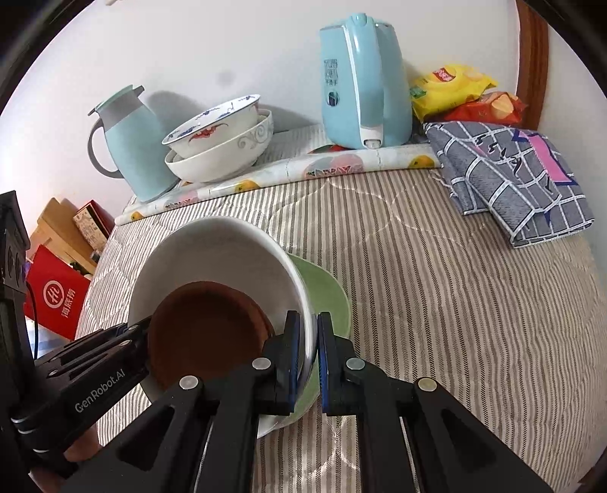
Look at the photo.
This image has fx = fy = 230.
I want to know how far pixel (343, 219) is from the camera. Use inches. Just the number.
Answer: 10.3
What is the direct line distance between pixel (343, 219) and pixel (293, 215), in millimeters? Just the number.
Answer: 62
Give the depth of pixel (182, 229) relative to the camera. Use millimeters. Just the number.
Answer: 125
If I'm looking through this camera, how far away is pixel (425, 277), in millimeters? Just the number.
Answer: 204
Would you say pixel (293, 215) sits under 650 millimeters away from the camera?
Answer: yep
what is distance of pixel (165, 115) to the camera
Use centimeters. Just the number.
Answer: 36.7
